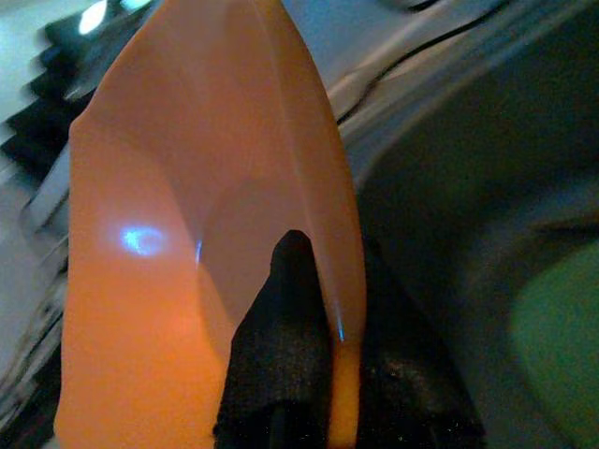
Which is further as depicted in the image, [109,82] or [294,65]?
[109,82]

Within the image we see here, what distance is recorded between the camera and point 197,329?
0.580 ft

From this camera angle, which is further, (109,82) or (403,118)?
(403,118)

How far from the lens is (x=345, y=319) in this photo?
0.204ft

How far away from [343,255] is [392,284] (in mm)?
11

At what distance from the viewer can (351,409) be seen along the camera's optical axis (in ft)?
0.193

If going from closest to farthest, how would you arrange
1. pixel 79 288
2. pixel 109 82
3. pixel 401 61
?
pixel 109 82 < pixel 79 288 < pixel 401 61

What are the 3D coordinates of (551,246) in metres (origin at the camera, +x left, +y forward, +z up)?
(-0.232, 0.338, -0.024)

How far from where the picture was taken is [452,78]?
314 mm

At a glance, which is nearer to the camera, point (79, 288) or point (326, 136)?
point (326, 136)

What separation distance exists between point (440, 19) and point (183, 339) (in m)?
0.354

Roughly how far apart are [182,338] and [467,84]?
0.934ft

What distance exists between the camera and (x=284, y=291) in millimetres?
66

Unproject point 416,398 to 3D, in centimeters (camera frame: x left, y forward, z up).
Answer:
(-1.7, 5.4, -2.6)

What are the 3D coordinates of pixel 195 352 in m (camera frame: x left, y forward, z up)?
(0.047, 0.172, -0.061)

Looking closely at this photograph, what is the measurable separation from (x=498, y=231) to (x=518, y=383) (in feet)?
0.451

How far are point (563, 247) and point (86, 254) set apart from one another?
0.374 metres

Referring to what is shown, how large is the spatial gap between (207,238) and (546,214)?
0.319 m

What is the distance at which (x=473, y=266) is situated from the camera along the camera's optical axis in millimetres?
361

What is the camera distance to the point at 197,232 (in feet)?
0.612

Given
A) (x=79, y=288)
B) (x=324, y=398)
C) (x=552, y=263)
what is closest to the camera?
(x=324, y=398)

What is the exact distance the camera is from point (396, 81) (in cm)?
38.2

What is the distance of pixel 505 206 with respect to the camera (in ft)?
1.151
